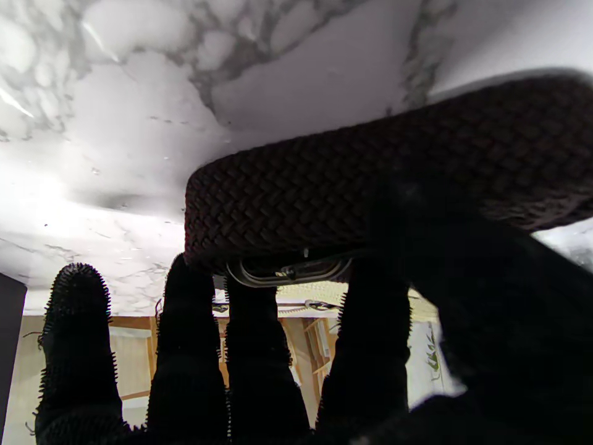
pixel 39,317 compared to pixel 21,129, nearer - Pixel 21,129
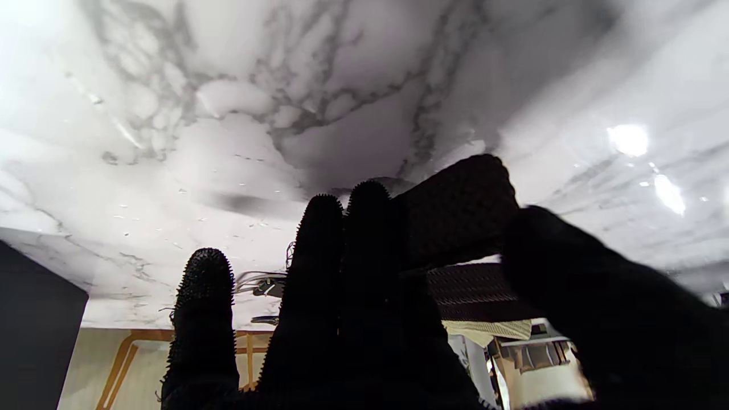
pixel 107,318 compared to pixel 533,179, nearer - Pixel 533,179
